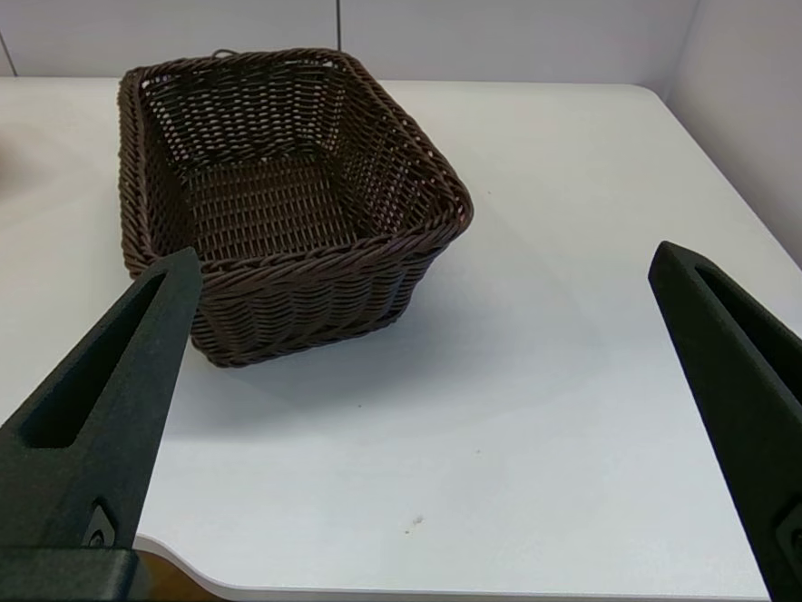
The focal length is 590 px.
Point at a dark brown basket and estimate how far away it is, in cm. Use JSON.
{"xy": [286, 174], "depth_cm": 53.6}
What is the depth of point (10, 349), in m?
0.375
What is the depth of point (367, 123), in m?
0.475
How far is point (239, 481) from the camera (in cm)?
30.1
